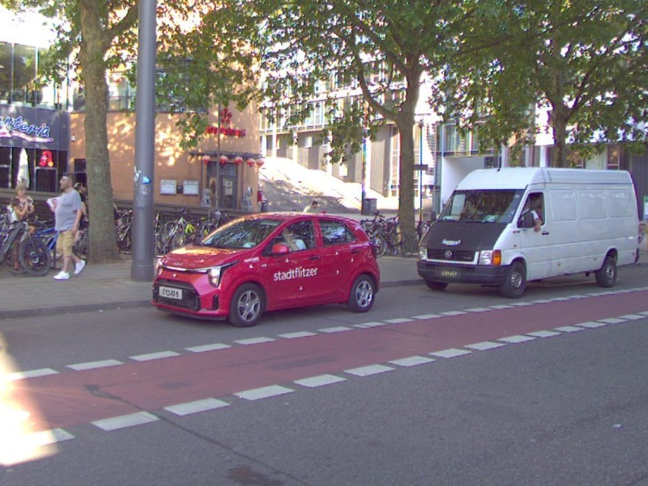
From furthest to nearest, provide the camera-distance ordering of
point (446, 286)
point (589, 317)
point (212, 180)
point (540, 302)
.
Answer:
1. point (212, 180)
2. point (446, 286)
3. point (540, 302)
4. point (589, 317)

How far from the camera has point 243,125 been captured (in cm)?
4417

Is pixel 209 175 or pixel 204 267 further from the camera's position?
pixel 209 175

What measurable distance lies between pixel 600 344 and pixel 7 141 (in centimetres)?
3822

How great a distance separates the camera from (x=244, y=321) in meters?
9.03

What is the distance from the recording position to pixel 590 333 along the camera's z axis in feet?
30.9

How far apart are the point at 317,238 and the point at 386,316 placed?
1.45 meters

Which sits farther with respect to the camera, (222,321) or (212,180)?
(212,180)

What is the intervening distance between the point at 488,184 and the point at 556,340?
6181 millimetres

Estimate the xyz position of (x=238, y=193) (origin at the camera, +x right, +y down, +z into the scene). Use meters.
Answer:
(-5.49, -3.02, 44.18)

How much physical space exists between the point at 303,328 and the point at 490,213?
632 cm

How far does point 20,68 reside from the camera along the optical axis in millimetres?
44496

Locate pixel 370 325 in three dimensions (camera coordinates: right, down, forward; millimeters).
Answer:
(579, 1032, 9398)

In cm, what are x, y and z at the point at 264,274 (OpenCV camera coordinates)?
(-81, 40, 929)

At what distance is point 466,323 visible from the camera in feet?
32.5

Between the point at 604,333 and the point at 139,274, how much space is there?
24.3ft

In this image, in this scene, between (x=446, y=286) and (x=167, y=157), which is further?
(x=167, y=157)

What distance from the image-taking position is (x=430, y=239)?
14.2 metres

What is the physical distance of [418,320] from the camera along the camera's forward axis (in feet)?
32.5

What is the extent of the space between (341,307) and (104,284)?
3.96 m

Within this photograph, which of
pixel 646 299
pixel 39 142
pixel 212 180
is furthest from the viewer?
pixel 212 180

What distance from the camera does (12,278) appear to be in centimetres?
1151

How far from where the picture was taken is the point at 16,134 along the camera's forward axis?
39.6 meters
